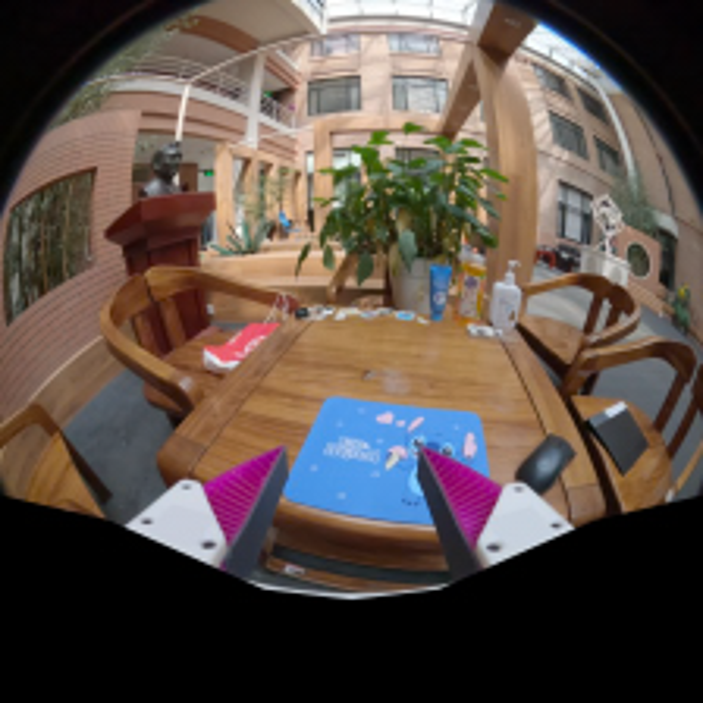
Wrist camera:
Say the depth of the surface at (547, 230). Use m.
5.261 metres

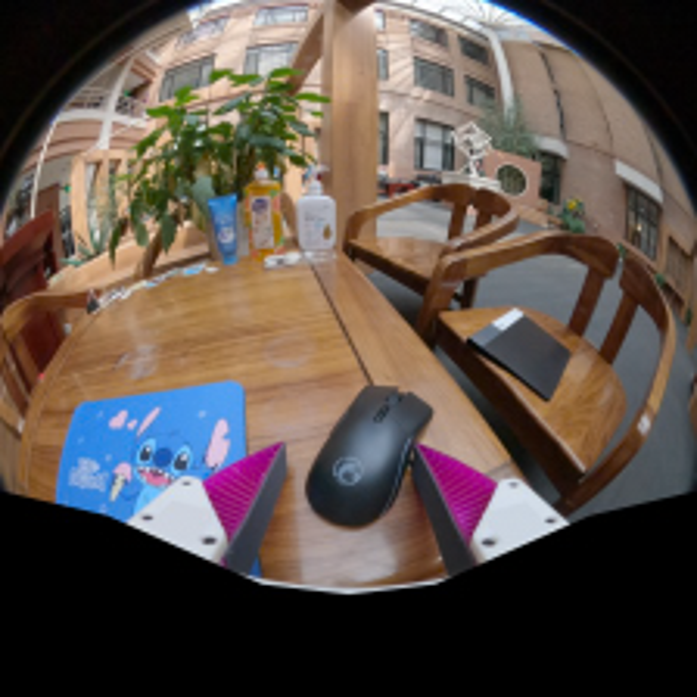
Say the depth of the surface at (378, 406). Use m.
0.195 metres

